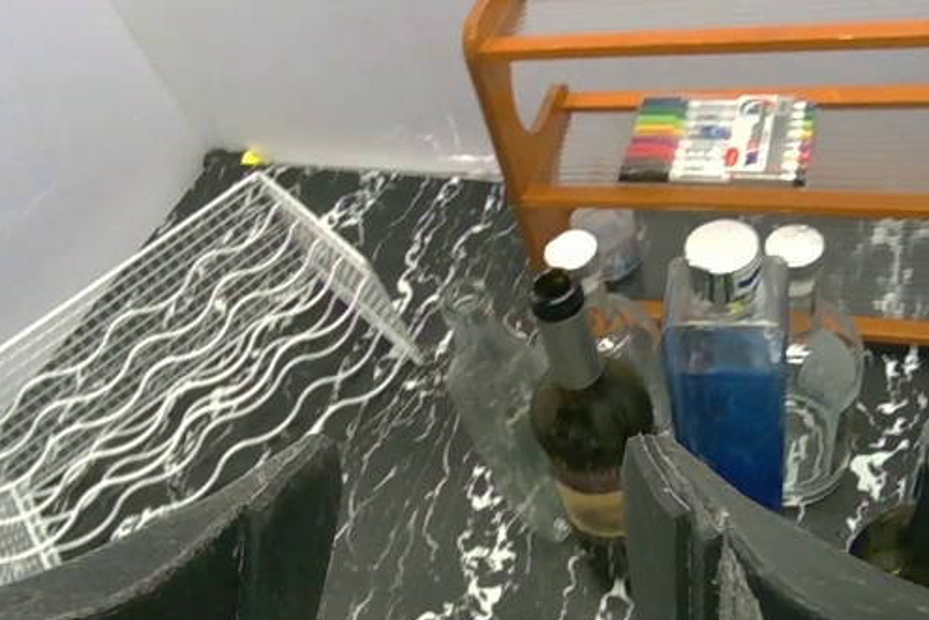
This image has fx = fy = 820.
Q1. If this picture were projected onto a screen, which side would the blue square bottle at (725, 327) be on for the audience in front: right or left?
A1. right

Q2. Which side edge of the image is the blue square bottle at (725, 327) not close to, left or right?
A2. left

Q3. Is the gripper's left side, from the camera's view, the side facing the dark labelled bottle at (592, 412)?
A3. no

